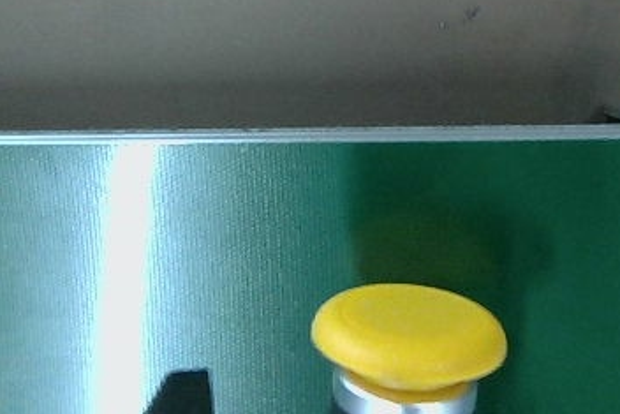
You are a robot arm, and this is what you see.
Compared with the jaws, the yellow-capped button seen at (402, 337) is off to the left.
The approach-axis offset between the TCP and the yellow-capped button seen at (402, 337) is 0.007 m.
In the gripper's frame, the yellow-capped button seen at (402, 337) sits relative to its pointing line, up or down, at 0.007 m up.
